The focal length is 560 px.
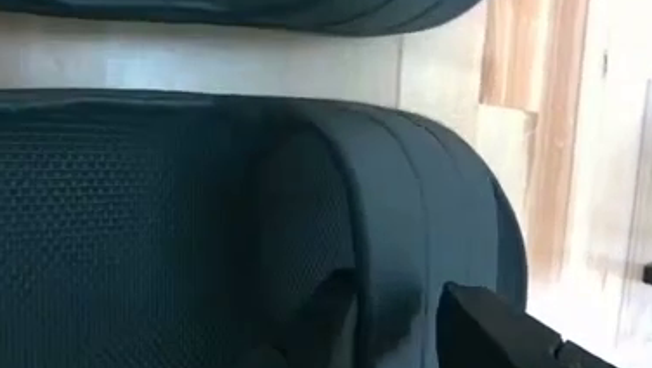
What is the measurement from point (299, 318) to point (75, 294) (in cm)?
5.7

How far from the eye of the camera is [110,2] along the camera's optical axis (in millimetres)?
99

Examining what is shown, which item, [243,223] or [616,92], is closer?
[243,223]

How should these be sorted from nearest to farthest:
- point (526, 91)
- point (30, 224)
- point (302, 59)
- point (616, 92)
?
point (30, 224) < point (302, 59) < point (526, 91) < point (616, 92)

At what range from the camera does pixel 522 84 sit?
0.23 meters

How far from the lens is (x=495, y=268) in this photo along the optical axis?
13.7 cm

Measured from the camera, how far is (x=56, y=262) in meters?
0.11

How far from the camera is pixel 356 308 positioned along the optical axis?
3.75 inches

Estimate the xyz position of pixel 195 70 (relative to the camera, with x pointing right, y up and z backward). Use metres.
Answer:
(-0.032, 0.028, -0.139)

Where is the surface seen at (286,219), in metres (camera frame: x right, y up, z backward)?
(-0.009, -0.008, -0.131)

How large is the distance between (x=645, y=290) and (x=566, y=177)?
0.450ft

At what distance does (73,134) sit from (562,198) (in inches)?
8.71

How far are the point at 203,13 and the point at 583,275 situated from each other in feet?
0.82

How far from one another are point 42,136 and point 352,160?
0.06 m

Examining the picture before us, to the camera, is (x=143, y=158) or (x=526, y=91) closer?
(x=143, y=158)

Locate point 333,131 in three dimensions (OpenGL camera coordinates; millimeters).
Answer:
(2, 11, -113)

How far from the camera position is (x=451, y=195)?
12.6cm

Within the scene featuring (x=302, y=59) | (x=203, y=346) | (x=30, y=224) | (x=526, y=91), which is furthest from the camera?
(x=526, y=91)

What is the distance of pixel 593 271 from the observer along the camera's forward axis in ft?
0.96

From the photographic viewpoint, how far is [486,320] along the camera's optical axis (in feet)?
0.26

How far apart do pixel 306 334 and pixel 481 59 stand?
16.2cm

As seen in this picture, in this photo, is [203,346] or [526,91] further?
[526,91]

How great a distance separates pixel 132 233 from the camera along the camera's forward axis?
12.1 centimetres
